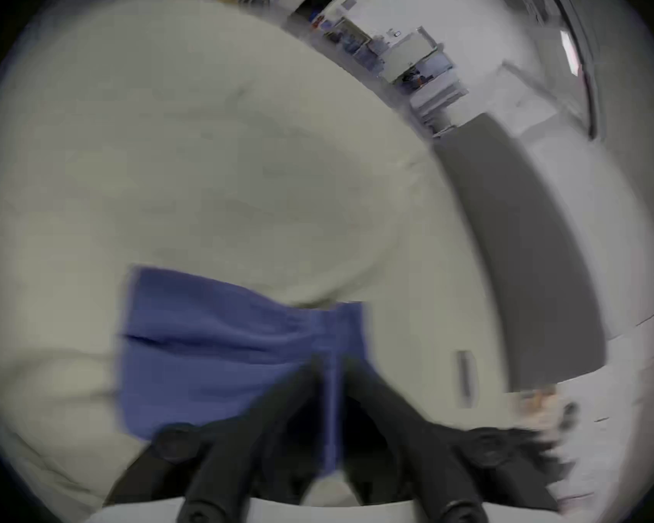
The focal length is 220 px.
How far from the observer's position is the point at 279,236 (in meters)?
0.283

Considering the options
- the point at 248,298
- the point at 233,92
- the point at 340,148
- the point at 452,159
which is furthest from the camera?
the point at 452,159

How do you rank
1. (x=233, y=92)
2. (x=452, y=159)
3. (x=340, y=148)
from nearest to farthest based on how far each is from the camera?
(x=233, y=92) → (x=340, y=148) → (x=452, y=159)

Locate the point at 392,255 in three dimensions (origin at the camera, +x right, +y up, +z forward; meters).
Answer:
(0.131, 0.013, 0.425)

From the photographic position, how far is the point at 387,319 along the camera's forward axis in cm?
34.7

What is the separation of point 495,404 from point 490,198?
0.922 m

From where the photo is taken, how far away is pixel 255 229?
0.265m

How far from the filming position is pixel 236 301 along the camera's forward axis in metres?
0.215

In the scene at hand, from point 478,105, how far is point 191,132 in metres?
8.870

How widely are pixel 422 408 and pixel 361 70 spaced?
6.141 m

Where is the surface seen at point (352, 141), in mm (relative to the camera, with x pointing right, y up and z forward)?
(64, 318, 519)

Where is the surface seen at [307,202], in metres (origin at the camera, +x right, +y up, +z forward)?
(-0.031, 0.093, 0.337)

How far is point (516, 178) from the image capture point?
729mm

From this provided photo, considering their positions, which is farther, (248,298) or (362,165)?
(362,165)

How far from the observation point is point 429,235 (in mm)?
594

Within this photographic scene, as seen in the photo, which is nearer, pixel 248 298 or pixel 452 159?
pixel 248 298

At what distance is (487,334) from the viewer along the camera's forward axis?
2.128 feet

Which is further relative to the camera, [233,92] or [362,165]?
[362,165]

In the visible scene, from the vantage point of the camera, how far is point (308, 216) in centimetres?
32.8

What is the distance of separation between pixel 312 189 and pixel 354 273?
15.7cm

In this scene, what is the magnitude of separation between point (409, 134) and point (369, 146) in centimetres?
68.2

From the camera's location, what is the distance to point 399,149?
2.510 ft

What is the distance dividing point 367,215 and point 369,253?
9.2cm
